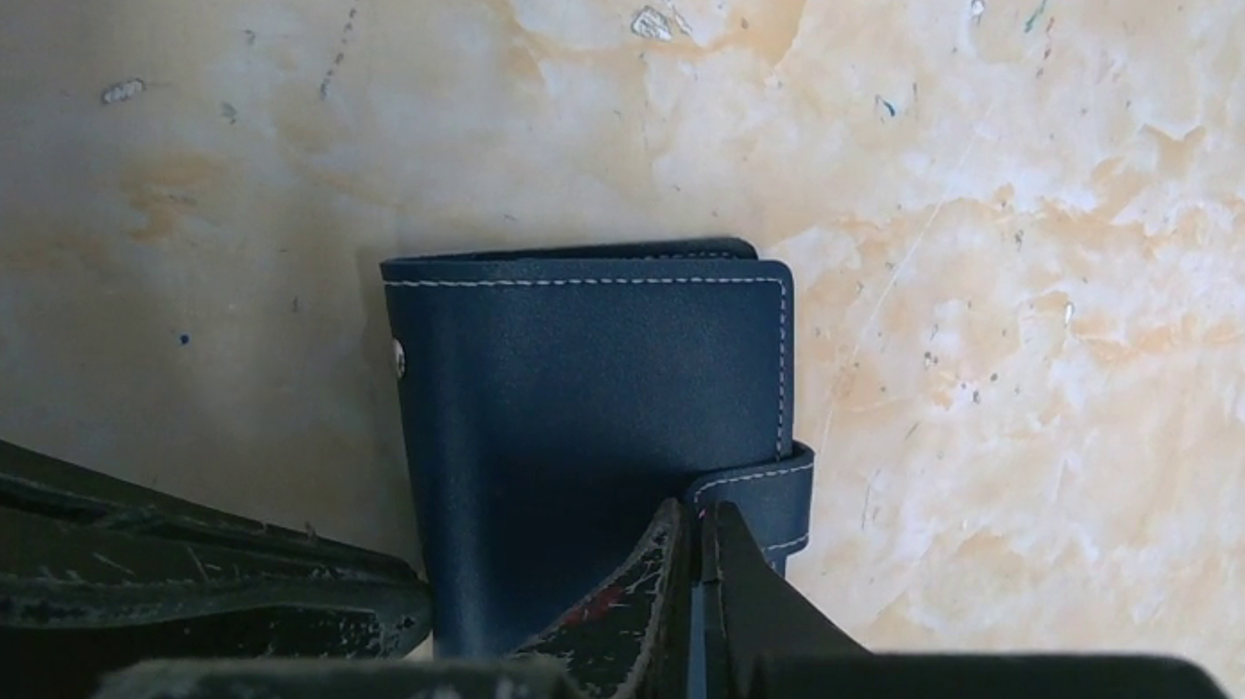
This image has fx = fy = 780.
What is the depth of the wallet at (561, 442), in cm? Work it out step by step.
Actual span ≈ 7.5 cm
Endpoints: (409, 462), (794, 412)
Apparent span = √((794 − 409)² + (462 − 412)²) = 388 px
Distance = focal length × actual span ÷ apparent span = 780 × 7.5 ÷ 388 = 15.1 cm
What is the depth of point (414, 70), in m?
0.130
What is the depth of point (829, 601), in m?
0.196
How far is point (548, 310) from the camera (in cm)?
13.2
